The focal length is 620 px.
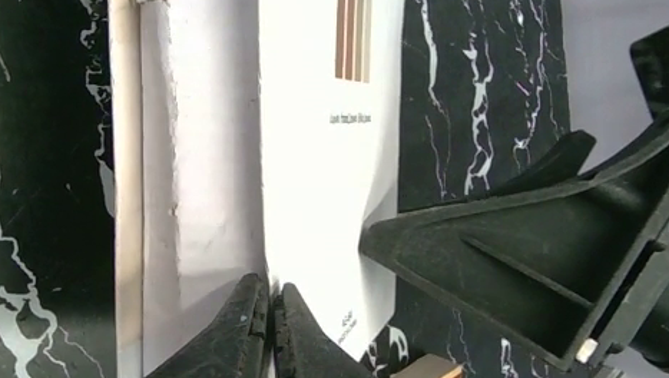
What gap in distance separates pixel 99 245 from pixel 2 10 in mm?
88

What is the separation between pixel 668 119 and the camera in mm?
221

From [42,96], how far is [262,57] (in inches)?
4.52

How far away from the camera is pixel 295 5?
147 mm

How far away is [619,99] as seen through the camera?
0.47 metres

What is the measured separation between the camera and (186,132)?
0.422 feet

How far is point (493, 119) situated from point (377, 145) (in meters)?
0.19

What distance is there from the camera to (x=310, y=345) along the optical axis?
9.7 cm

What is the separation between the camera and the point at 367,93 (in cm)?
21.6

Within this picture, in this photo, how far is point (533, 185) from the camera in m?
0.29

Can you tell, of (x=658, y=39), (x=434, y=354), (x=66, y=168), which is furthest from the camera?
(x=434, y=354)

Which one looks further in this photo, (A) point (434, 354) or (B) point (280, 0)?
(A) point (434, 354)

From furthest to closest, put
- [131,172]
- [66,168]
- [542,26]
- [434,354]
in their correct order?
[542,26] → [434,354] → [66,168] → [131,172]

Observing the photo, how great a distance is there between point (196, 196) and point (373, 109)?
0.347ft

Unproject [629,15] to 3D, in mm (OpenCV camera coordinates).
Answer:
(201, -119, 446)

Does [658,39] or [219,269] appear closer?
[219,269]

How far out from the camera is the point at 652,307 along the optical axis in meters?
0.23

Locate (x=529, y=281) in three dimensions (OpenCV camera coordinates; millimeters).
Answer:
(69, 33, 226)

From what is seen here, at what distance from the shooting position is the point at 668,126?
0.710 ft

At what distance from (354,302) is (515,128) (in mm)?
243

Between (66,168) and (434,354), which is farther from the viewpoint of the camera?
(434,354)

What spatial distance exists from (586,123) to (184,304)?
16.29 inches

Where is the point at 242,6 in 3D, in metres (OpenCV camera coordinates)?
(-0.019, -0.038, 0.130)
